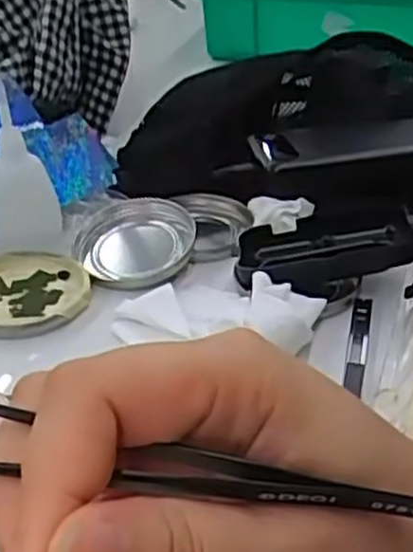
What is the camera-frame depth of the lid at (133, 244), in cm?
49.5
